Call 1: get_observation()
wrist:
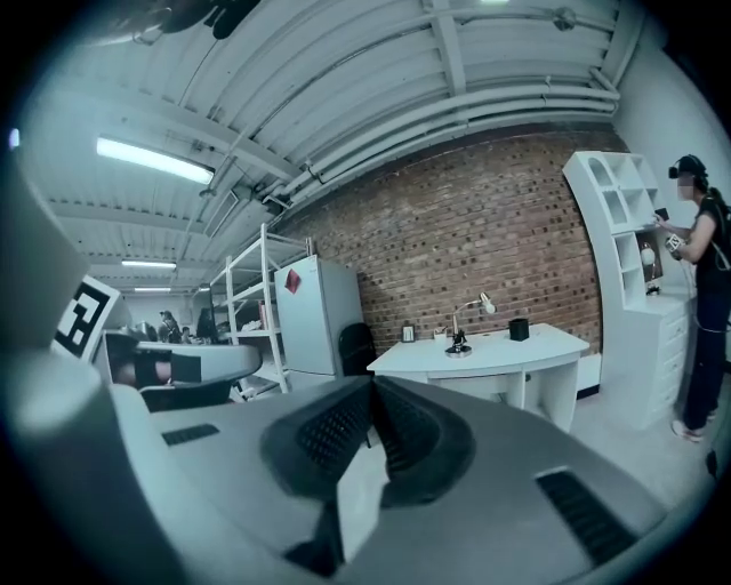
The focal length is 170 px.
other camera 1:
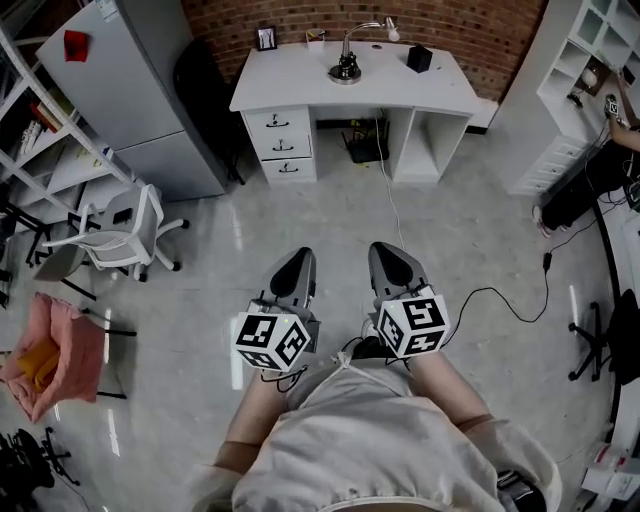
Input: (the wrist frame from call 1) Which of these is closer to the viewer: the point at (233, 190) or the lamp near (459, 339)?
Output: the lamp near (459, 339)
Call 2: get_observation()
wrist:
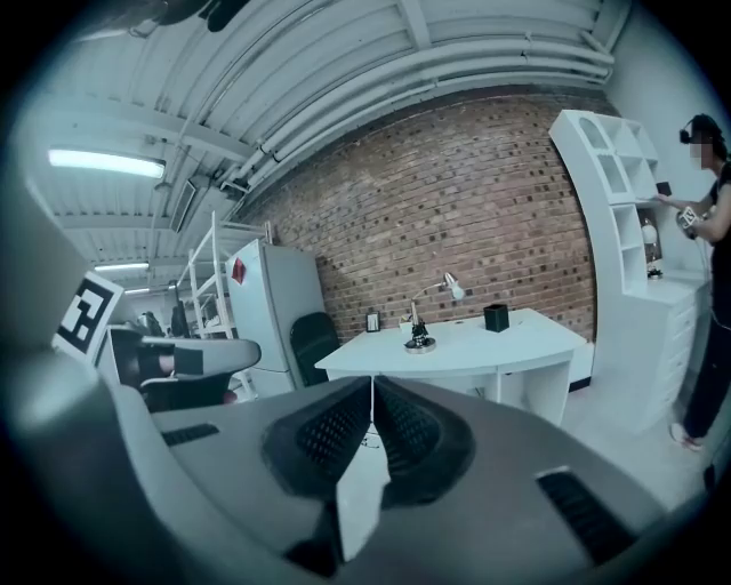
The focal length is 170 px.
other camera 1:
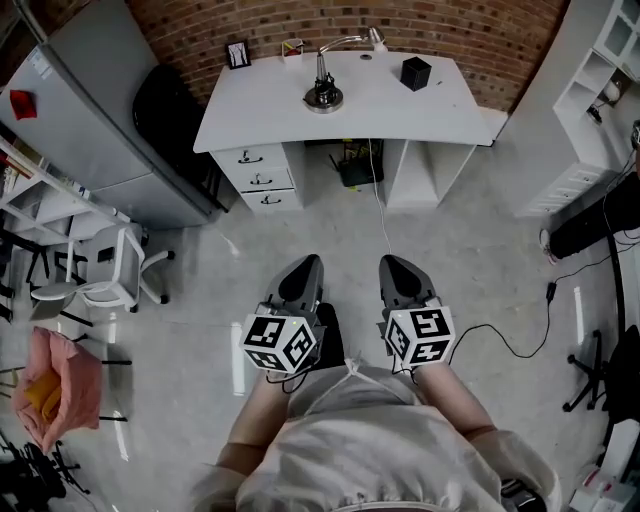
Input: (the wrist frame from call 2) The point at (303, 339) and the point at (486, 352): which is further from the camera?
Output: the point at (303, 339)
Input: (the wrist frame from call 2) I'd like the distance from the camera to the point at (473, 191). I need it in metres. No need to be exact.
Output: roughly 1.0 m
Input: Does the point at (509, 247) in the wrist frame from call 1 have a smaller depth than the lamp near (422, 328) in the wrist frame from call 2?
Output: no
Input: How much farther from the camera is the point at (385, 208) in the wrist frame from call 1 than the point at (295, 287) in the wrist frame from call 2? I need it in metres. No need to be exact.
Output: 0.4 m
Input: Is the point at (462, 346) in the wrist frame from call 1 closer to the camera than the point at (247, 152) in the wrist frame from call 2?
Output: yes
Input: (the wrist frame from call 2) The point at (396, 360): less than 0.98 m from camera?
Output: yes
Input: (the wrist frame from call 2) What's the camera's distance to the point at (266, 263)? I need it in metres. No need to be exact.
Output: roughly 1.0 m
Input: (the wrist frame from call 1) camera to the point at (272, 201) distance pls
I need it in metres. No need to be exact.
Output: roughly 2.0 m
